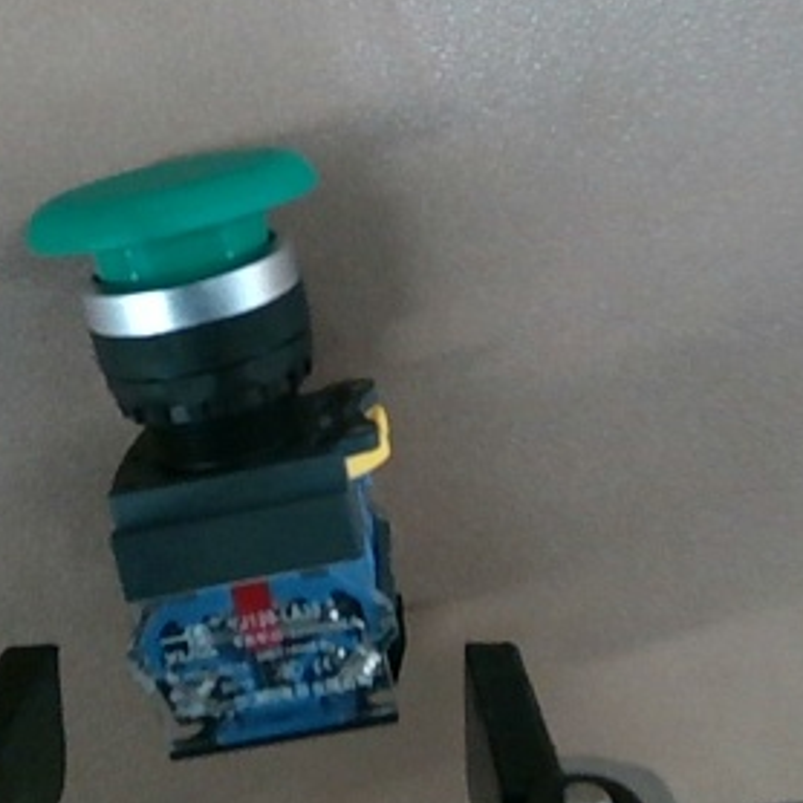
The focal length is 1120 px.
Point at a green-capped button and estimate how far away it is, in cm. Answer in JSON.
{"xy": [168, 223], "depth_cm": 13.9}
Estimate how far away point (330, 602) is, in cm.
14.3
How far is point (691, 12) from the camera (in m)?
0.16
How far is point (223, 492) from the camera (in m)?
0.14
